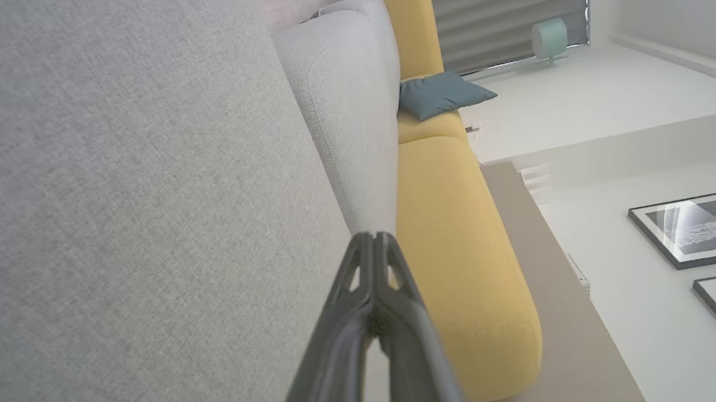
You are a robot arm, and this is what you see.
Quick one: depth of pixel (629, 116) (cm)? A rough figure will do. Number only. 199
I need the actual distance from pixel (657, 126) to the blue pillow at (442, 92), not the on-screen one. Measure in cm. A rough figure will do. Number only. 114
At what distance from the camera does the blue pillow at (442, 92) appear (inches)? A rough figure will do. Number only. 76
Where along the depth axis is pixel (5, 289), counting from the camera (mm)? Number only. 120
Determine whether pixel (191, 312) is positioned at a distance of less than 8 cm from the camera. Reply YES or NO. NO
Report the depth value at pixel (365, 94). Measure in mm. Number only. 896
